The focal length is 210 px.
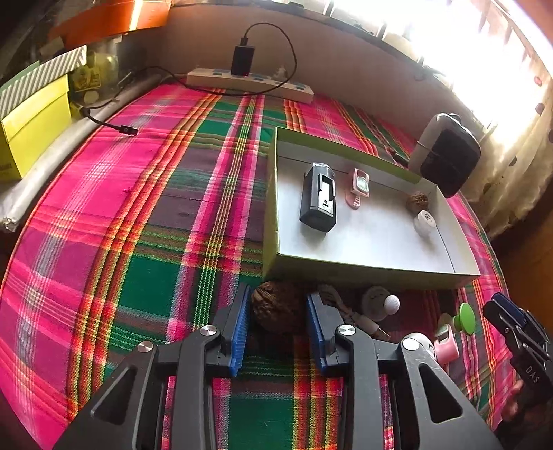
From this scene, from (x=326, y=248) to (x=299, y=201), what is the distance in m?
0.050

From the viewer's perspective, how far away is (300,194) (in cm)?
19.0

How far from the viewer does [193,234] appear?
0.464 ft

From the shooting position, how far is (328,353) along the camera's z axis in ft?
0.229

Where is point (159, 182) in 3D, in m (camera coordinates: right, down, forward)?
(-0.101, -0.046, 0.160)

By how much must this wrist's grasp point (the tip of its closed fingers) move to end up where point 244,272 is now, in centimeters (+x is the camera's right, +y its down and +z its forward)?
(-2.0, -1.0, 0.5)

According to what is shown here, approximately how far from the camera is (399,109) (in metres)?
0.448

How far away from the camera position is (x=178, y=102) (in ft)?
0.843

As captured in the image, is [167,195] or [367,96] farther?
[367,96]

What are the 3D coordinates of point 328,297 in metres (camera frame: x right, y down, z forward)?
(0.033, 0.039, 0.128)

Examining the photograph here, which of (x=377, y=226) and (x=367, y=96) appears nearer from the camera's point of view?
(x=377, y=226)

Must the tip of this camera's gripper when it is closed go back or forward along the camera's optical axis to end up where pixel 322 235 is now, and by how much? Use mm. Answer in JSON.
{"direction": "forward", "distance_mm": 38}

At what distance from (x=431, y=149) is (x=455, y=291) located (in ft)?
0.699

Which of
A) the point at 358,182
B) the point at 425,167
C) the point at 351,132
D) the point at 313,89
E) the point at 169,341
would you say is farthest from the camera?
the point at 313,89

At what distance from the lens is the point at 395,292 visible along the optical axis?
0.155 meters

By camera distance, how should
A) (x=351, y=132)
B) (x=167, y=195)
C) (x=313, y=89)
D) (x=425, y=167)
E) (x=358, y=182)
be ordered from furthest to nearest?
1. (x=313, y=89)
2. (x=351, y=132)
3. (x=425, y=167)
4. (x=358, y=182)
5. (x=167, y=195)

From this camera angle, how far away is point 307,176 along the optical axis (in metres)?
0.188

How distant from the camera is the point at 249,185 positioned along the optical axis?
0.182m

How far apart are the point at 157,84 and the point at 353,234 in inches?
18.44

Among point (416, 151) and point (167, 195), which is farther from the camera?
point (416, 151)

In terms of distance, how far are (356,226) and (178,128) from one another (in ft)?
0.736

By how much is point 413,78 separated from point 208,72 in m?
0.510

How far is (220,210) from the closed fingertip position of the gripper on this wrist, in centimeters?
7.4

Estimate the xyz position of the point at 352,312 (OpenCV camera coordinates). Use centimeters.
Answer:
(5.0, 5.1, 12.7)

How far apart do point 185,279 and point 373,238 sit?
16.1cm

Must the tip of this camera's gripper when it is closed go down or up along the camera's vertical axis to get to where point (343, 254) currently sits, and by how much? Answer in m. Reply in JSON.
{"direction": "up", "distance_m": 0.019}

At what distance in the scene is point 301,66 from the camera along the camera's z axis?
38.7 centimetres
